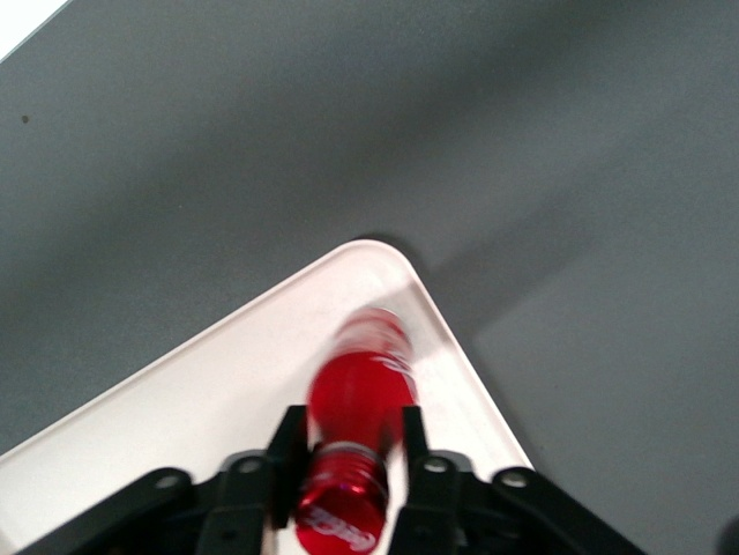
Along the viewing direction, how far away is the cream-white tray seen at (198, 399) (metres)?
The camera is 0.309 m from the cream-white tray seen at (198, 399).
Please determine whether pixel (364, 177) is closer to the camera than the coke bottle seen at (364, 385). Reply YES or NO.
NO
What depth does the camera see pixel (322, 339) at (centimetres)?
The camera is 30.2 cm from pixel (322, 339).
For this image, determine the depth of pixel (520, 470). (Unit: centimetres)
It's roughly 10.5 cm from the lens.
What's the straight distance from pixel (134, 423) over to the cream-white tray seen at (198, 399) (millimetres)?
Roughly 50 mm in a straight line.
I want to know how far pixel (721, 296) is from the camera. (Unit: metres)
I'd say 0.303 m.
